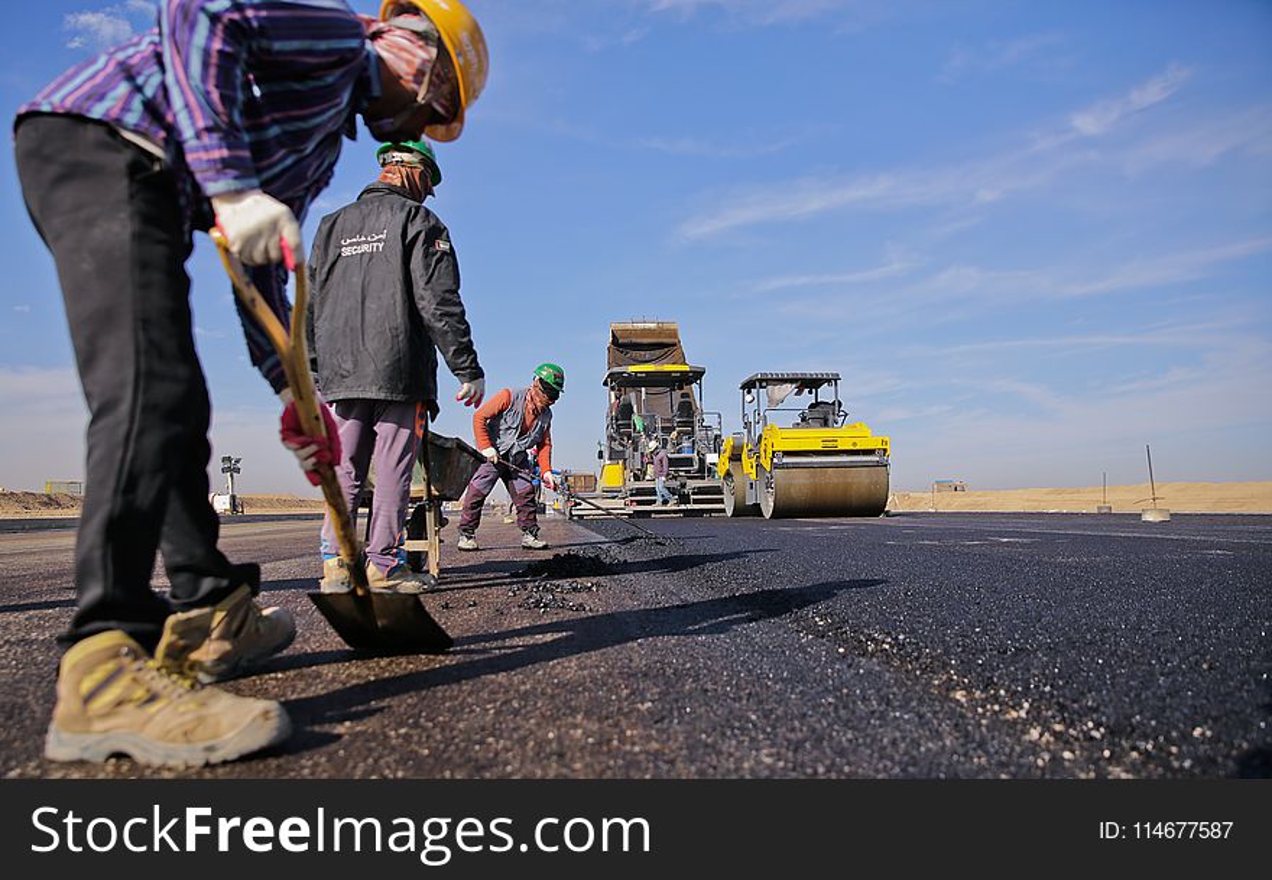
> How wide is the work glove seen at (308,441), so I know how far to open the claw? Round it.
It measures about 9 cm.
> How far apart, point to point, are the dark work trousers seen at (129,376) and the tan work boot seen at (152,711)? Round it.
approx 50 cm
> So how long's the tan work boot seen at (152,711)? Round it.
around 33 cm
